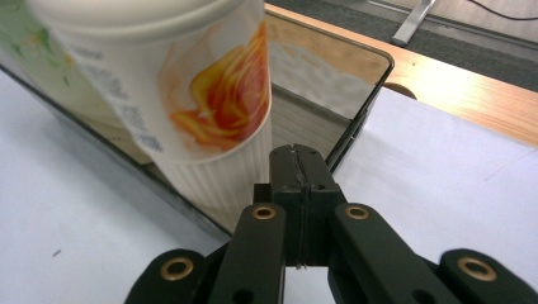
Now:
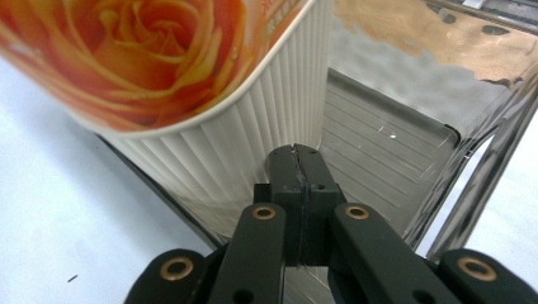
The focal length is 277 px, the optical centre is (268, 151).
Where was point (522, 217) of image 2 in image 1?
[398, 180]
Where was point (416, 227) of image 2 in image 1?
hidden
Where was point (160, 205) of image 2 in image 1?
[130, 191]
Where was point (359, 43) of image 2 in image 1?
[283, 61]
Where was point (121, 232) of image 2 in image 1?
[97, 214]
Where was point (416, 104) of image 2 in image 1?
[329, 105]
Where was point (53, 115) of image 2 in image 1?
[32, 125]
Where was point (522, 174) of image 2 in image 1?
[400, 151]
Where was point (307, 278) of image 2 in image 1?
hidden
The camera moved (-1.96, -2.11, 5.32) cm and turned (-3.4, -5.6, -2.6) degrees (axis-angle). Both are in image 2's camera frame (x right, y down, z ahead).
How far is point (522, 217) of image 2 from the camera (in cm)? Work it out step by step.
Match in image 1: (398, 180)
Lens distortion: small
Corrected for the turn = (398, 180) rotated by (3.4, 5.6, 2.6) degrees = (431, 171)
Parallax in x = 431 − 522 = -91 px
Pixels from centre = 431 − 268 = 163 px
Depth = (focal length × move right − pixels from centre × move ahead) / parallax = (277 × (-1.96) − 163 × 5.32) / (-91) = (-542.92 − 867.16) / (-91) = -1410.08 / (-91) = 15.5 cm
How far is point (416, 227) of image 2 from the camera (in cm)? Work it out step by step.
Match in image 1: hidden, so can't triangulate
Depth by eye ≈ 15.5 cm
